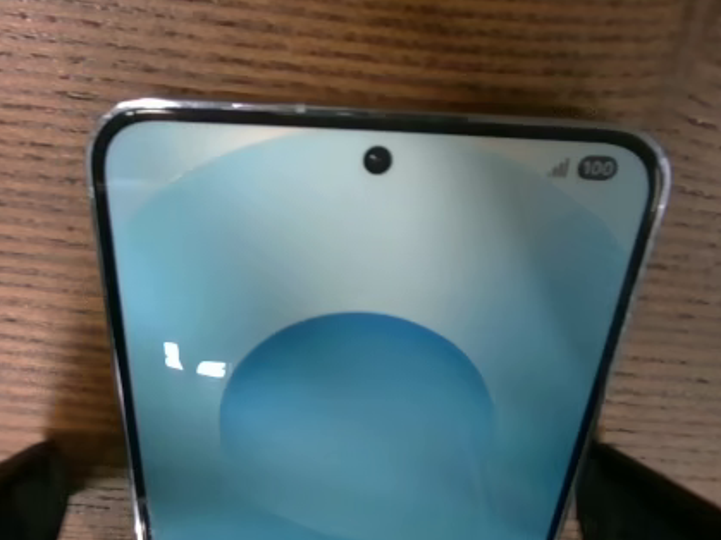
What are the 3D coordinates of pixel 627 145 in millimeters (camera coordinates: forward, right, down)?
(72, 34, -16)

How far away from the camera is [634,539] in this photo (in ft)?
0.268

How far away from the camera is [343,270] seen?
74mm

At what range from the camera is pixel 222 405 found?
8.2 cm

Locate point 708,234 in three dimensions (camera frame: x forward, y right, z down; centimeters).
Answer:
(8.3, 5.0, -0.5)

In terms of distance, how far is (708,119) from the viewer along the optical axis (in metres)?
0.077

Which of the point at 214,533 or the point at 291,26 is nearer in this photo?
the point at 291,26

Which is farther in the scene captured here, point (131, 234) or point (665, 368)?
point (665, 368)

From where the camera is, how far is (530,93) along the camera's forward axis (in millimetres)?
73

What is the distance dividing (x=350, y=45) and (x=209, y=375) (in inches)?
1.93

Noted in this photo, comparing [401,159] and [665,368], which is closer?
[401,159]

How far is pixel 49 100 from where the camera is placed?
0.232 feet

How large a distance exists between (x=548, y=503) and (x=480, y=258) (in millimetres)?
47

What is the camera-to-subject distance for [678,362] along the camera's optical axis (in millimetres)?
92

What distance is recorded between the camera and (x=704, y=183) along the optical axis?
8.0 cm

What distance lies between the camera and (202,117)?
0.068 metres

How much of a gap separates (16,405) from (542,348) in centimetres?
8.5

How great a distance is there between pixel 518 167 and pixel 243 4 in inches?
1.54

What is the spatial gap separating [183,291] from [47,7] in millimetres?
39

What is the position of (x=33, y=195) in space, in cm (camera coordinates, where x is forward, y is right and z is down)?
(7.6, -4.6, -1.1)
